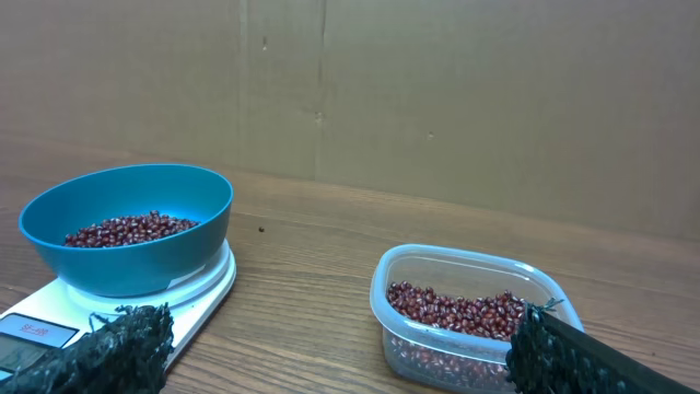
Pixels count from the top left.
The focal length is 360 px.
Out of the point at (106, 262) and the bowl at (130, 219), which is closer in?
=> The point at (106, 262)
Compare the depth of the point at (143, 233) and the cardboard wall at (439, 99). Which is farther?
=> The cardboard wall at (439, 99)
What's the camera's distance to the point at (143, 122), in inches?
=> 27.0 in
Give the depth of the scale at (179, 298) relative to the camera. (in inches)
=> 12.1 in
